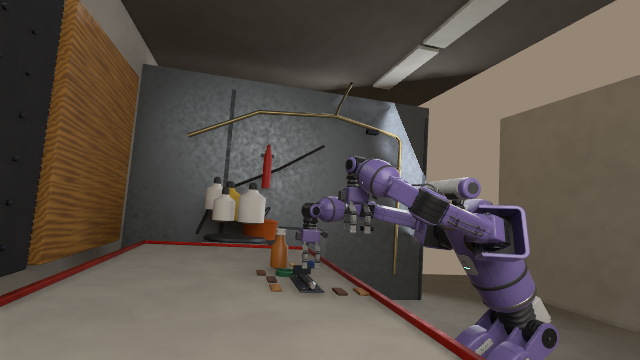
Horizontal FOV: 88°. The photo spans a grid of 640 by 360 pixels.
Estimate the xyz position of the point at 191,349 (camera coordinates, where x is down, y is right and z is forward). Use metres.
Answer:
(0.416, -0.316, 0.811)

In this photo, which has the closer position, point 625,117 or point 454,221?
point 454,221

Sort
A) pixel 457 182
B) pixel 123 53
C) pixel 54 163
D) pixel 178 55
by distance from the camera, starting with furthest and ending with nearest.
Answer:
pixel 178 55
pixel 123 53
pixel 54 163
pixel 457 182

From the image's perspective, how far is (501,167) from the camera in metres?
5.888

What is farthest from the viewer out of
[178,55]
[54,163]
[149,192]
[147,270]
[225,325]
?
[178,55]

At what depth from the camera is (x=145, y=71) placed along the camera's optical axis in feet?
12.728

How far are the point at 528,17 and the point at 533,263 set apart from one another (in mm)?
3779

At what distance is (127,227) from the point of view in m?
3.721

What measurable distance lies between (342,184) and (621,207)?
133.19 inches

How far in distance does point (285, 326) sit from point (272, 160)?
3273 millimetres

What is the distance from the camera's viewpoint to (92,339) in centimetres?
82.9

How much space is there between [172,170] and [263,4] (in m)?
2.112

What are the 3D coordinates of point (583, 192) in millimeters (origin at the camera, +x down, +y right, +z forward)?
(169, 3552, 4452)

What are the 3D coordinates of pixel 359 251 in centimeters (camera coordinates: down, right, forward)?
(94.6, 52.2, 436.8)

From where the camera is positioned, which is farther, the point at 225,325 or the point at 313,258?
the point at 313,258

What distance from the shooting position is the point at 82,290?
1238 millimetres

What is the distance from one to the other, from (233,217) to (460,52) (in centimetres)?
296.8

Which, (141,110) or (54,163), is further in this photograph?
(141,110)

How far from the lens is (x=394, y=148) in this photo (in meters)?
4.596

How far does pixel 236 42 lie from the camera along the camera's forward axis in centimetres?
373.0

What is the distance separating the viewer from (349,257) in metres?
4.329

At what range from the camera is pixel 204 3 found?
3036mm

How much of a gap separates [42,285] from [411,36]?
3432 mm
